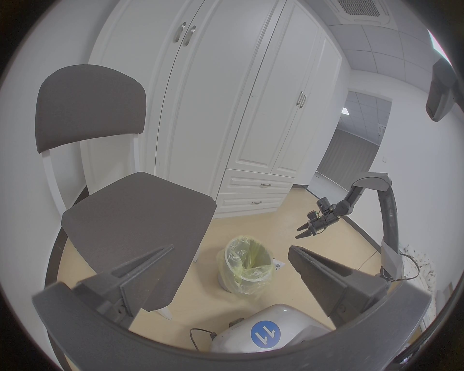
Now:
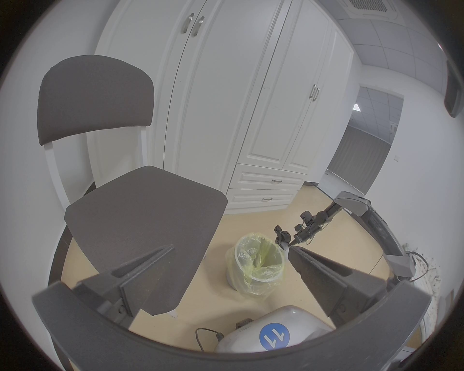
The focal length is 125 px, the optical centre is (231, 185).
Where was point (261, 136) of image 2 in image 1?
[249, 142]
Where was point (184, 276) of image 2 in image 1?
[176, 275]
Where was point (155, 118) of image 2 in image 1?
[147, 126]
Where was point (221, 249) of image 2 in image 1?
[212, 252]
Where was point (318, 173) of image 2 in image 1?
[307, 176]
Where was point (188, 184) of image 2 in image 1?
[179, 190]
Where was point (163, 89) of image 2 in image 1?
[155, 97]
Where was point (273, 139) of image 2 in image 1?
[261, 144]
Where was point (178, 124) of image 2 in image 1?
[169, 131]
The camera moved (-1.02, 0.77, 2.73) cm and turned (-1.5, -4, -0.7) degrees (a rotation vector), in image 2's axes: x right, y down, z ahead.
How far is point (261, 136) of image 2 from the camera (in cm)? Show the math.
Match in image 1: (249, 142)
Lens distortion: small
Corrected for the turn = (249, 142) rotated by (1.5, 4, 0.7) degrees = (259, 138)
Parallax in x = 259 - 261 = -2 px, too small to triangulate
Depth ~ 69.1 cm
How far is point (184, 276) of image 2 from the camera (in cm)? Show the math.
Match in image 1: (176, 275)
Lens distortion: too large to triangulate
Depth ~ 18.2 cm
